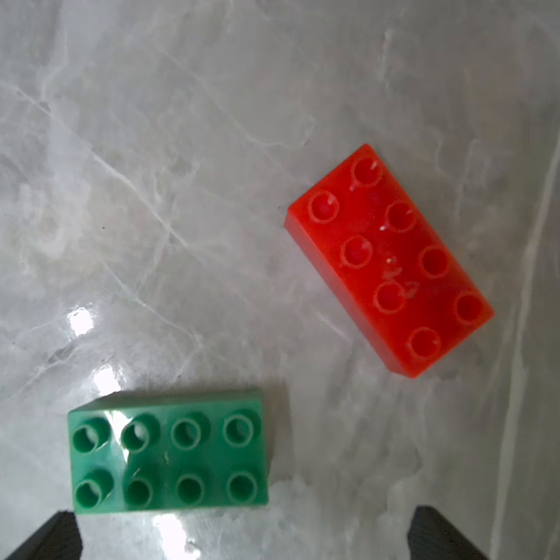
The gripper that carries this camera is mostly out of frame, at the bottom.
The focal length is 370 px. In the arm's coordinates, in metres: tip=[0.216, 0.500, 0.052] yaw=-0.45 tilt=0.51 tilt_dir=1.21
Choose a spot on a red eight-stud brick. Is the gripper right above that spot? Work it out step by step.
Red eight-stud brick: pixel (391, 258)
Spot straight below the gripper: (239, 503)
Error right in the picture ≈ 0.047 m
Error up in the picture ≈ 0.071 m
Picture right, in the arm's axes = (cos(yaw), sin(yaw)) = (cos(-0.45), sin(-0.45)) = (0.900, -0.435)
Picture up, in the arm's axes = (-sin(yaw), cos(yaw)) = (0.435, 0.900)
Move = error right × picture right + error up × picture up = 0.047 × (0.900, -0.435) + 0.071 × (0.435, 0.900) = (0.073, 0.043) m
New position = tip + move = (0.216, 0.500) + (0.073, 0.043) = (0.289, 0.543) m
Distance to move = √(0.073² + 0.043²) = 0.085 m
Lined up (within 0.02 m)? 0.085 ≥ 0.02, so no
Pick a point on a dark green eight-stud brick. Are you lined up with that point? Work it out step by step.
Dark green eight-stud brick: pixel (166, 453)
Spot straight below the gripper: (239, 503)
Error right in the picture ≈ -0.024 m
Error up in the picture ≈ 0.014 m
Picture right, in the arm's axes = (cos(yaw), sin(yaw)) = (cos(-0.45), sin(-0.45)) = (0.900, -0.435)
Picture up, in the arm's axes = (-sin(yaw), cos(yaw)) = (0.435, 0.900)
Move = error right × picture right + error up × picture up = -0.024 × (0.900, -0.435) + 0.014 × (0.435, 0.900) = (-0.016, 0.023) m
New position = tip + move = (0.216, 0.500) + (-0.016, 0.023) = (0.200, 0.523) m
Distance to move = √((-0.016)² + 0.023²) = 0.028 m
Lined up (within 0.02 m)? 0.028 ≥ 0.02, so no
